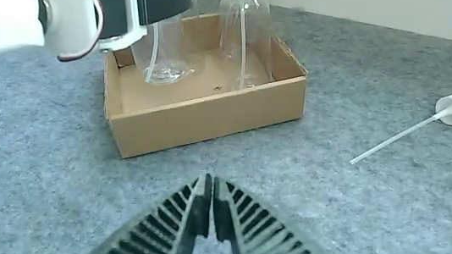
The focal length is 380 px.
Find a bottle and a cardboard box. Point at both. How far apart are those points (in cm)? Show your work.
Bottle: at (245, 24), depth ≈ 30.9 cm
Cardboard box: at (151, 118), depth ≈ 27.6 cm
Offset across the image ≈ 10.1 cm
Depth offset = 30.9 − 27.6 = 3.3 cm
Straight-line distance = √(offset across the image² + depth offset²) = √(10.1² + 3.3²) = 10.6 cm
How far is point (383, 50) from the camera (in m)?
0.405
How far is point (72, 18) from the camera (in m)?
0.190
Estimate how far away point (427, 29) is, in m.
0.425
